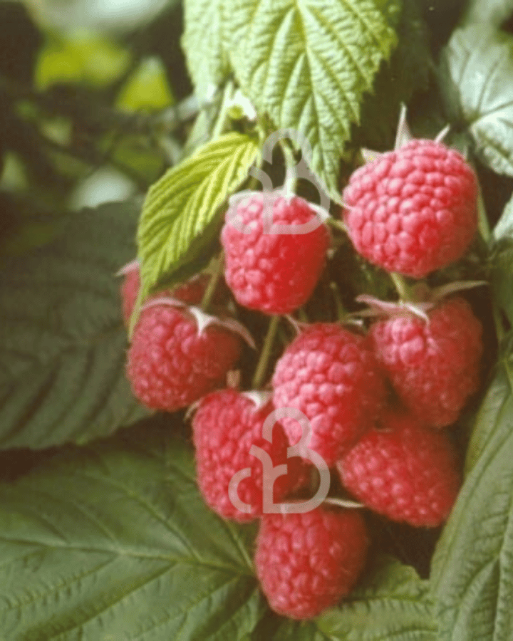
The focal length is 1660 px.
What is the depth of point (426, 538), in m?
0.306
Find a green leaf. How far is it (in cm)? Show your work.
Pixel: (189, 206)
Edges: (142, 294), (239, 134)
Size in pixels = sqrt((239 - 142)^2 + (294 - 134)^2) = 187 px
True size ≈ 3.2 cm
Distance = focal length * true size / size in pixels = 1660 * 3.2 / 187 = 28.4 cm
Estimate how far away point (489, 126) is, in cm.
30.1
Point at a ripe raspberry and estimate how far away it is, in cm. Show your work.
Pixel: (329, 388)
Edges: (322, 322), (333, 464)
Size in pixels = sqrt((333 - 322)^2 + (464 - 322)^2) = 142 px
True size ≈ 2.4 cm
Distance = focal length * true size / size in pixels = 1660 * 2.4 / 142 = 28.1 cm
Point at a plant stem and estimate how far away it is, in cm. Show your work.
Pixel: (265, 353)
Edges: (255, 389), (276, 316)
Size in pixels = sqrt((276 - 255)^2 + (389 - 316)^2) = 76 px
True size ≈ 1.3 cm
Distance = focal length * true size / size in pixels = 1660 * 1.3 / 76 = 28.4 cm
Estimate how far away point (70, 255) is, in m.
0.350
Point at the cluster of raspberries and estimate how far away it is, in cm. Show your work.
Pixel: (325, 372)
Edges: (271, 607), (382, 154)
Size in pixels = sqrt((382 - 271)^2 + (607 - 154)^2) = 466 px
True size ≈ 7.9 cm
Distance = focal length * true size / size in pixels = 1660 * 7.9 / 466 = 28.1 cm
